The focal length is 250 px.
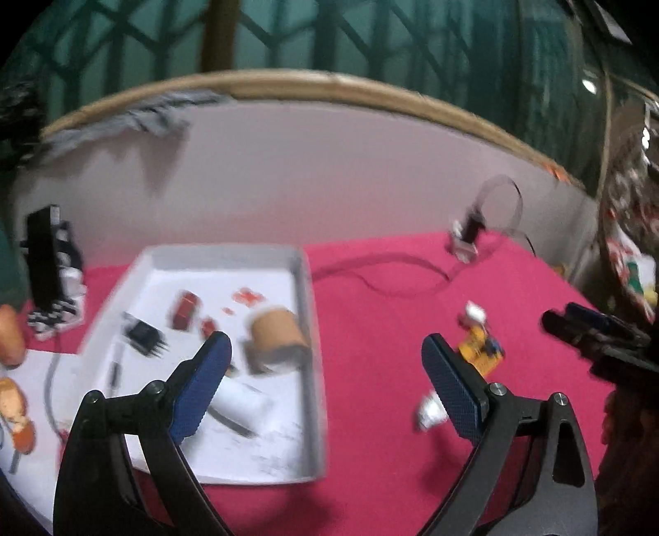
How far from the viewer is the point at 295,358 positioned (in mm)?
236

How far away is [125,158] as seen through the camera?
0.856ft

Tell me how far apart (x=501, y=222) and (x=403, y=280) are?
20.20 inches

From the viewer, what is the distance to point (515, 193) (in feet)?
1.99

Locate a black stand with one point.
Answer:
(45, 263)

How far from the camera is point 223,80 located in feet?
0.91

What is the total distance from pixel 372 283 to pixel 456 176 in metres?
0.34

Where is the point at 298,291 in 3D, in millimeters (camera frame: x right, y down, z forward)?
(-37, 29, 341)

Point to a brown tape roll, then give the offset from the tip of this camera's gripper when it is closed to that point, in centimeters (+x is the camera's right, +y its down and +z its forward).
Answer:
(276, 339), offset (-4.4, 2.6, 8.6)

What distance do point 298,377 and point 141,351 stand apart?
18.4 cm

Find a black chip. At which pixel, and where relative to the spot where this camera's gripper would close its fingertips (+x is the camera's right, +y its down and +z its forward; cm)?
[143, 334], offset (-20.1, 3.6, 9.1)

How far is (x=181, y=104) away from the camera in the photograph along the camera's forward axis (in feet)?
0.84

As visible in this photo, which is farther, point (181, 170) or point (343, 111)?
point (343, 111)

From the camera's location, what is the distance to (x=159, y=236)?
0.35 m

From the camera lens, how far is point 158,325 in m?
0.26

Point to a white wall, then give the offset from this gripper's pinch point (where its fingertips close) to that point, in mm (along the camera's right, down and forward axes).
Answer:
(308, 172), offset (-28, -191, 257)

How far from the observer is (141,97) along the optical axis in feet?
0.77

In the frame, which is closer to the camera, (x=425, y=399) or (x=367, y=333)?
(x=425, y=399)

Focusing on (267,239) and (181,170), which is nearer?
(181,170)

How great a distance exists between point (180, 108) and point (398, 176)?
1.279 feet

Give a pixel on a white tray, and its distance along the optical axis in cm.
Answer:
(307, 289), 29.7 cm

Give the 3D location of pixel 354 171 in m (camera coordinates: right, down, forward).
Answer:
(0.049, -0.169, 0.412)
